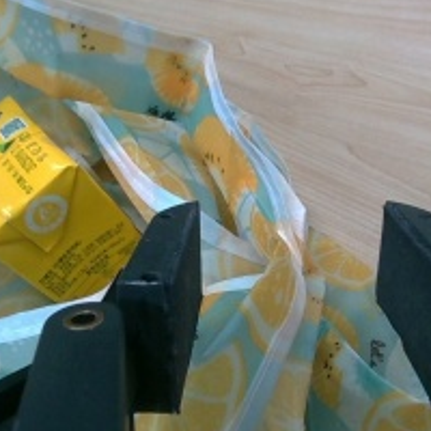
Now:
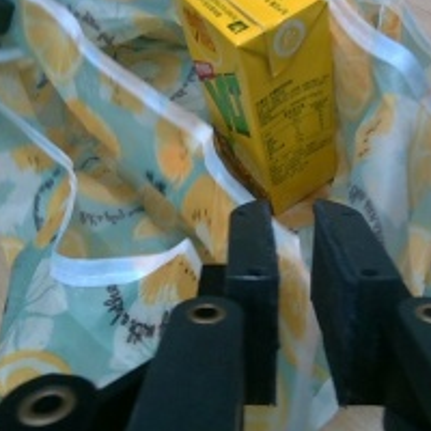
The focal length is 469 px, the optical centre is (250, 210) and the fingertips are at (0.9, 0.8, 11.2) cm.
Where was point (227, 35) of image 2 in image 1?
out of view
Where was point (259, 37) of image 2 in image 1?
[3, 227]
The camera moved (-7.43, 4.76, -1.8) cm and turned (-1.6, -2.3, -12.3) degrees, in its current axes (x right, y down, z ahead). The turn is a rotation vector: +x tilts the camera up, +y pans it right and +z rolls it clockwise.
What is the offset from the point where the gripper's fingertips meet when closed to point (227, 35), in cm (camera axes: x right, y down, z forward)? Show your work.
In image 1: out of view, so can't triangulate
Estimated depth ≈ 17.0 cm
Right of the camera = (x - centre x) * depth / focal length = (227 - 250) * 17.0 / 469 = -0.8 cm
Down from the camera = (y - centre y) * depth / focal length = (35 - 210) * 17.0 / 469 = -6.3 cm
Offset = (right, down, depth) - fingertips = (-0.8, -6.3, 17.0) - (0.9, 0.8, 11.2) = (-1.7, -7.1, 5.8) cm
Would closing now pinch that exact spot? no
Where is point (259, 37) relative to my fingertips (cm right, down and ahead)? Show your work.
In image 1: (3, 227)
Lens distortion: small
With the camera's turn undone = (3, 227) rotated by (1.6, 2.3, 12.3) degrees = (30, 164)
Shift in x = 30 - 259 = -229 px
Pixels from centre = 30 - 250 = -220 px
Depth = (focal length * move right - pixels from centre * move ahead) / shift = (469 * (-7.43) - (-220) * (-1.8)) / (-229) = (-3484.67 - 396) / (-229) = -3880.67 / (-229) = 16.9 cm
Right of the camera = (x - centre x) * depth / focal length = (259 - 250) * 16.9 / 469 = 0.3 cm
Down from the camera = (y - centre y) * depth / focal length = (37 - 210) * 16.9 / 469 = -6.2 cm
Offset = (right, down, depth) - fingertips = (0.3, -6.2, 16.9) - (0.9, 0.8, 11.2) = (-0.6, -7.0, 5.7) cm
Would closing now pinch that exact spot? no
